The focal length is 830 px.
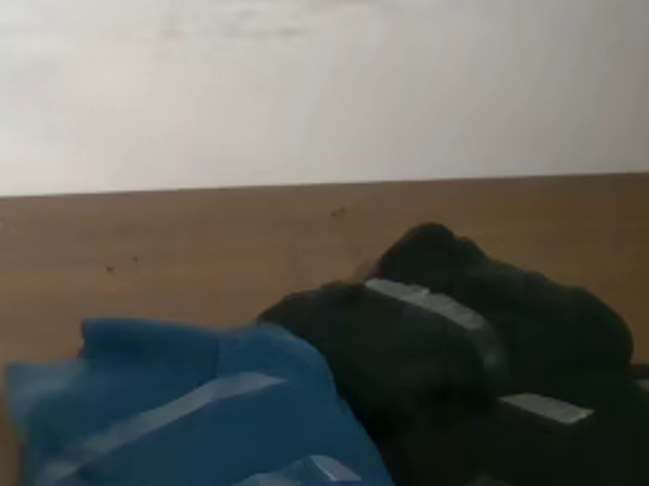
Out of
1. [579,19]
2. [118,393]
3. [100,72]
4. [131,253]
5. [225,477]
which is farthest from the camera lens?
[579,19]

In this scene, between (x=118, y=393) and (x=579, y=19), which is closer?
(x=118, y=393)

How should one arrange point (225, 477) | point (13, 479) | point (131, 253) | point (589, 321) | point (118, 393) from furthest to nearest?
1. point (131, 253)
2. point (589, 321)
3. point (13, 479)
4. point (118, 393)
5. point (225, 477)

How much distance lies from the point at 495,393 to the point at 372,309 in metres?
0.07

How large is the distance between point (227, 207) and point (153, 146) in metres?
0.07

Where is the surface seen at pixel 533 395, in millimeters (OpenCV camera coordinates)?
(76, 58, 333)

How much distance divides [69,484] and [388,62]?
0.42 m

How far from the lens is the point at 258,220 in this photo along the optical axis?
1.902ft

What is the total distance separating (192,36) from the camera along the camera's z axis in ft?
1.88

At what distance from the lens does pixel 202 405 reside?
27.8 centimetres

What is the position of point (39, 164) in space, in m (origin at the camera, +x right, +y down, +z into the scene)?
(-0.212, -0.060, 0.593)

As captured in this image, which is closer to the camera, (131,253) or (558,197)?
(131,253)

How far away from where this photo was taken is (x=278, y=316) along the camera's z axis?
15.82 inches

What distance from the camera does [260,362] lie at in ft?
0.98

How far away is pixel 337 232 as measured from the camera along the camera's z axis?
569 millimetres

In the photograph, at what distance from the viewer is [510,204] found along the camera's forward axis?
24.57 inches

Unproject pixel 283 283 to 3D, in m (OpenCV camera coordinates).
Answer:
(-0.026, 0.025, 0.505)

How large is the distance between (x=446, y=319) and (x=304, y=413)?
0.425ft

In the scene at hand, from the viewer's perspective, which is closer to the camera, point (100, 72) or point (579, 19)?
point (100, 72)

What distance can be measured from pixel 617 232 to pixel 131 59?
342mm

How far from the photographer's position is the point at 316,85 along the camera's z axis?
1.986ft

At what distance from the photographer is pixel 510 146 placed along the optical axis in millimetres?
655

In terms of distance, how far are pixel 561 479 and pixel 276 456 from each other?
0.319 feet
